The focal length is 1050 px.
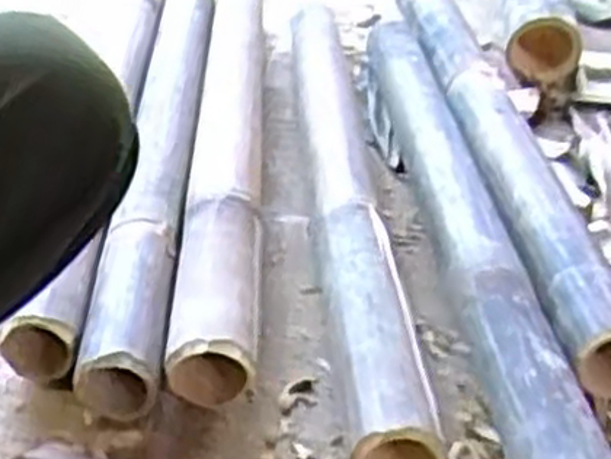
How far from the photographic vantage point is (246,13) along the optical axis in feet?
3.566

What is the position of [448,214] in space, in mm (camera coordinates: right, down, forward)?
(108, -11, 806)

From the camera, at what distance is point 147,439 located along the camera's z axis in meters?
0.662

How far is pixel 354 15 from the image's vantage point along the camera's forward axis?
1.199 metres

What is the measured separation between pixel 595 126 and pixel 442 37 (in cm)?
16.9

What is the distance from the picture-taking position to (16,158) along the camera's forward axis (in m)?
0.413

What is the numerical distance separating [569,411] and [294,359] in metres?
0.196

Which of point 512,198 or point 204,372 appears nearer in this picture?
point 204,372

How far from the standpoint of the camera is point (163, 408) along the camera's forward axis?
675 mm

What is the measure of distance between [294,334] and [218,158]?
16.2 cm

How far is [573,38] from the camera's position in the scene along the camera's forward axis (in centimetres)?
101.2

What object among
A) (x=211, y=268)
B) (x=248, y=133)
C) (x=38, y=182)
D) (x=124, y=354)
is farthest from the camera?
(x=248, y=133)

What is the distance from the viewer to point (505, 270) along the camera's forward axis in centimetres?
71.3

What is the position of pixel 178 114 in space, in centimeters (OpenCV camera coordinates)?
(-11.2, -10.1, 91.3)

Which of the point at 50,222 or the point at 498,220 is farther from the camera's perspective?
the point at 498,220

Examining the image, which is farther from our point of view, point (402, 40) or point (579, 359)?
point (402, 40)

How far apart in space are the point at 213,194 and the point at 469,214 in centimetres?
19.1

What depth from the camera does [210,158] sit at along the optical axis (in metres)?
0.826

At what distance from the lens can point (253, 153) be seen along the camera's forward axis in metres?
0.866

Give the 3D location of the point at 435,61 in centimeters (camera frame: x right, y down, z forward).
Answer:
(12.3, -15.9, 100.1)

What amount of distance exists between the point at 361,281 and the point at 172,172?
21.1cm

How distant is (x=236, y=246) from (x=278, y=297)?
0.073 m

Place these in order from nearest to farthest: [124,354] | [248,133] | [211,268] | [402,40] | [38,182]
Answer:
[38,182] < [124,354] < [211,268] < [248,133] < [402,40]
